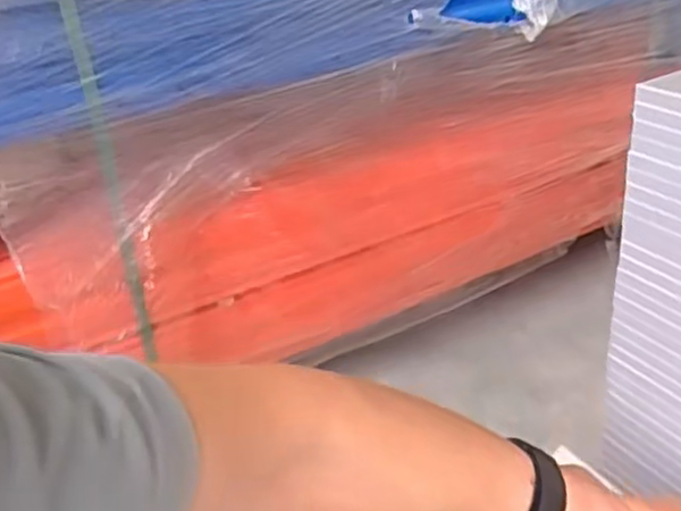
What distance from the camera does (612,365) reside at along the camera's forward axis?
2.094 feet

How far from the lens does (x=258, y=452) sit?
0.343m

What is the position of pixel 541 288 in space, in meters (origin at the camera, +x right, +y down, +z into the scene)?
(0.385, 0.063, 1.471)

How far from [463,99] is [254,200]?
1.170ft

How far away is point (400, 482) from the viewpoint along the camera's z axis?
15.34 inches

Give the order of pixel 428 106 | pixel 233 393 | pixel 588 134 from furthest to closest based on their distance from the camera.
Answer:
pixel 588 134 > pixel 428 106 > pixel 233 393

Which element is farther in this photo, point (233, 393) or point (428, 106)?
point (428, 106)

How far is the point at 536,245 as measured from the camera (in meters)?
1.335

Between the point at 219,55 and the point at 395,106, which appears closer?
the point at 219,55

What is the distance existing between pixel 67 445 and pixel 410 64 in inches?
34.38

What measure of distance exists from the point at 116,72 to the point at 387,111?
38.1 centimetres

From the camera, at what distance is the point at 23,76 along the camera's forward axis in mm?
789

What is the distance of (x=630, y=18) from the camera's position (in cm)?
120.8

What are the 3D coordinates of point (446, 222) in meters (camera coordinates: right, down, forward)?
(0.166, -0.054, 1.197)

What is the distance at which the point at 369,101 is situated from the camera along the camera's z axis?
1030 millimetres

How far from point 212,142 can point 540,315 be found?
811mm

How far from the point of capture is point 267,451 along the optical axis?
34.5cm

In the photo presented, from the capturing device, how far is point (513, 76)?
1.144m

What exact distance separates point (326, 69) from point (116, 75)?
27.3 cm

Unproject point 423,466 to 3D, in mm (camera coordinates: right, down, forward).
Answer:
(42, 107, 394)

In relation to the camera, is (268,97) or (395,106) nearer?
(268,97)

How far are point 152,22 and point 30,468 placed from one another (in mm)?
704

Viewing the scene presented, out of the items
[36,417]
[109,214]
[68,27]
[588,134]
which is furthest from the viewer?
[588,134]
